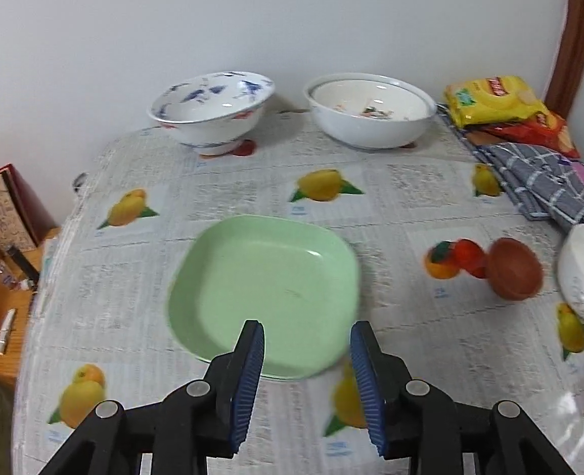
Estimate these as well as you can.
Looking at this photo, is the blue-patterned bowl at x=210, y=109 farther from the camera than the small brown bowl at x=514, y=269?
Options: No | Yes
Yes
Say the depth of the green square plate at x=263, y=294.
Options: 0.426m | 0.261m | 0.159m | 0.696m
0.261m
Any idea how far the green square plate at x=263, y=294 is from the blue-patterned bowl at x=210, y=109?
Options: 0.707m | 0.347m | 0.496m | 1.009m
0.347m
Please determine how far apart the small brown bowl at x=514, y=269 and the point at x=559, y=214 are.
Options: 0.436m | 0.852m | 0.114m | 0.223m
0.114m
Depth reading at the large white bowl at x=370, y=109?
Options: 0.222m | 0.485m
0.485m
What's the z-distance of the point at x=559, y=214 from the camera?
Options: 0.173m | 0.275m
0.275m
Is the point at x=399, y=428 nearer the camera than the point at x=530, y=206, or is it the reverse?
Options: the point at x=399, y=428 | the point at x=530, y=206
the point at x=399, y=428
